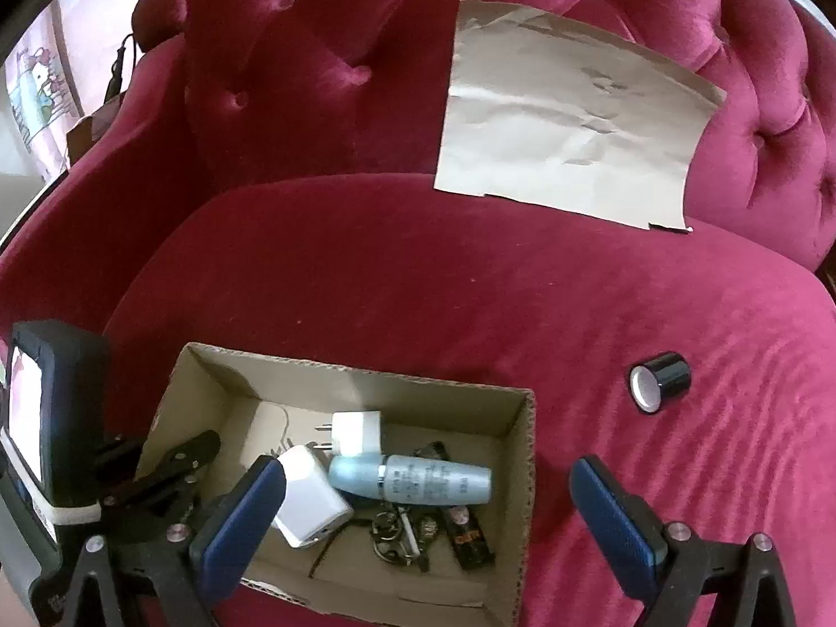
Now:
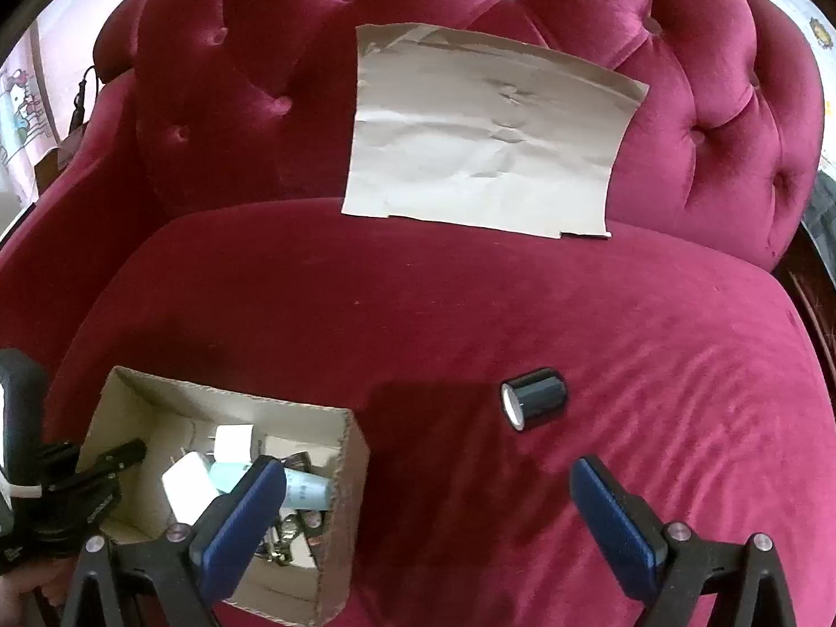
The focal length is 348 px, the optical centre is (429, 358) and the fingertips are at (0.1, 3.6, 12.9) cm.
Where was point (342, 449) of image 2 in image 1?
[531, 434]
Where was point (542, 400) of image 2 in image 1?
[676, 382]
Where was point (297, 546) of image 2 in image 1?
[437, 547]
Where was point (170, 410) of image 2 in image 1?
[252, 396]
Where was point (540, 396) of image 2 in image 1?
[674, 378]
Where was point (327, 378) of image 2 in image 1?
[450, 357]
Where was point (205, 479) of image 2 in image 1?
[319, 478]
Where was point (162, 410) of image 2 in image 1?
[240, 397]
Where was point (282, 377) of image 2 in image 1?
[398, 355]
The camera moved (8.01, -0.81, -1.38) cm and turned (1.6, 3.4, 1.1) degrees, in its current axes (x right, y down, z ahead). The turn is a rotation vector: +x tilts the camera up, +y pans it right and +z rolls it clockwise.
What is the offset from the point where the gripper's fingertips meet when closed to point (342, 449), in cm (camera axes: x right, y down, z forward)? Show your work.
In image 1: (531, 434)
Lens distortion: small
With the camera's turn undone = (531, 434) rotated by (-1.6, -3.4, -1.1) degrees = (511, 441)
Parallax in x = 511 - 342 = 169 px
Pixels from centre = 511 - 429 = 82 px
Depth = (focal length · move right - pixels from centre · move ahead) / parallax = (348 · 8.01 - 82 · (-1.38)) / 169 = (2787.48 - (-113.16)) / 169 = 2900.64 / 169 = 17.2 cm
Right of the camera ≈ -4.5 cm
Down from the camera ≈ 4.7 cm
Offset = (right, down, depth) - fingertips = (-4.5, 4.7, 17.2) - (0.1, 3.6, 12.9) = (-4.6, 1.1, 4.3) cm
Would closing now pinch that exact spot? no
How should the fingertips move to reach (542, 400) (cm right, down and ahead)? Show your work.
In image 1: (676, 382)
Lens distortion: too large to triangulate
Depth ≈ 21.7 cm
Right of the camera ≈ 7.3 cm
Down from the camera ≈ 2.7 cm
Offset = (right, down, depth) - fingertips = (7.3, 2.7, 21.7) - (0.1, 3.6, 12.9) = (7.2, -0.9, 8.8) cm
Would closing now pinch that exact spot? no
